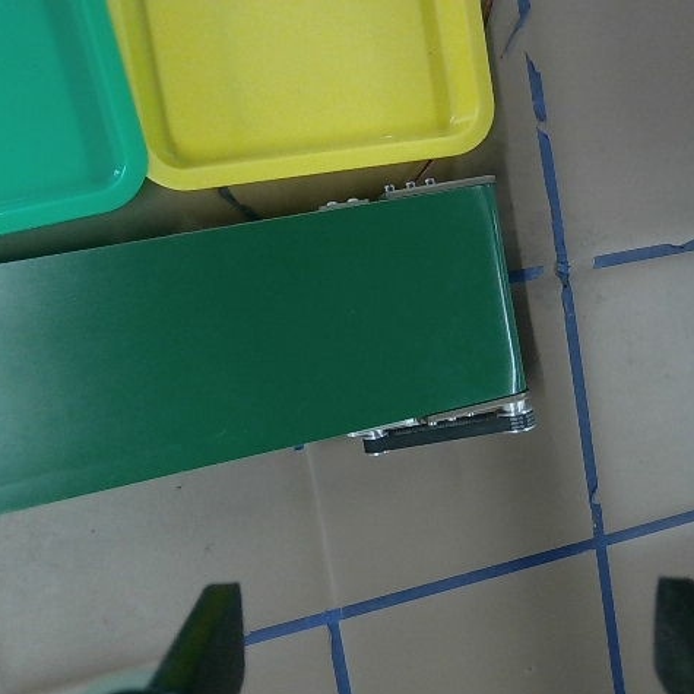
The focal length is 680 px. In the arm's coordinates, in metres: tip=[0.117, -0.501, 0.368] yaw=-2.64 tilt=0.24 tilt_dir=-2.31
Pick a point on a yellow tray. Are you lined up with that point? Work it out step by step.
Yellow tray: pixel (253, 91)
Where the gripper would land: (315, 431)
Error right in the picture ≈ -0.035 m
Error up in the picture ≈ 0.244 m
Picture right, in the arm's axes = (cos(yaw), sin(yaw)) = (cos(-2.64), sin(-2.64)) = (-0.877, -0.481)
Picture up, in the arm's axes = (-sin(yaw), cos(yaw)) = (0.481, -0.877)
Move = error right × picture right + error up × picture up = -0.035 × (-0.877, -0.481) + 0.244 × (0.481, -0.877) = (0.148, -0.197) m
Target = tip + move = (0.117, -0.501) + (0.148, -0.197) = (0.265, -0.698) m
Length of the move = √(0.148² + (-0.197)²) = 0.246 m
Lined up (within 0.02 m)? 0.246 ≥ 0.02, so no
